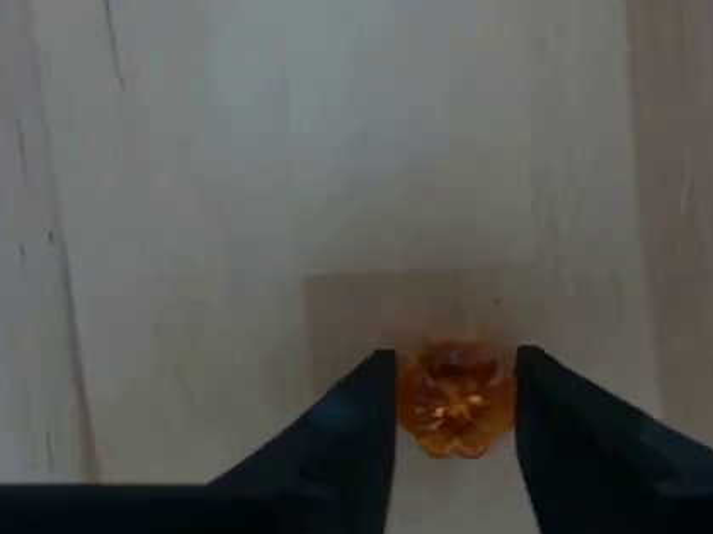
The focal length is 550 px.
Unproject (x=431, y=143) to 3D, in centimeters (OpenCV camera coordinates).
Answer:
(1.5, -2.4, 10.7)

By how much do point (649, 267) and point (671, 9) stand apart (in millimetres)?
50

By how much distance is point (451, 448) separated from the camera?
4.12 inches

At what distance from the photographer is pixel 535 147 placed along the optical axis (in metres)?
0.11

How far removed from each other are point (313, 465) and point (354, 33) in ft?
0.26

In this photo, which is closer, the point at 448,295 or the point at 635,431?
the point at 635,431

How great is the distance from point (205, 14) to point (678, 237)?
101 millimetres

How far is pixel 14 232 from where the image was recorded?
11.4 cm

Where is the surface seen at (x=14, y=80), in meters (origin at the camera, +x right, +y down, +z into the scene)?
(-0.065, -0.035, 0.111)

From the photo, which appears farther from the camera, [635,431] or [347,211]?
[347,211]

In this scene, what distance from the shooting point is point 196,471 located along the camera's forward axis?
0.379ft

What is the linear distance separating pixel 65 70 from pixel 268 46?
3.9cm

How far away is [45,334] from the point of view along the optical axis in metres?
0.12

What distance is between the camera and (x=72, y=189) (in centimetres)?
11.2

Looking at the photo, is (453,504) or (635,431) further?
(453,504)

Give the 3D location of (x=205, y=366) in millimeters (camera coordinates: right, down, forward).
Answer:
(-30, 20, 113)

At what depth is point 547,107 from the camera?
10.5 cm

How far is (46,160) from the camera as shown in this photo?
0.11 metres

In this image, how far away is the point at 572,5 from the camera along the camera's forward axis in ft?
0.34

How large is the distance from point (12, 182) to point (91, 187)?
0.01m

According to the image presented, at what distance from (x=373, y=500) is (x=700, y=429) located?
0.229 ft
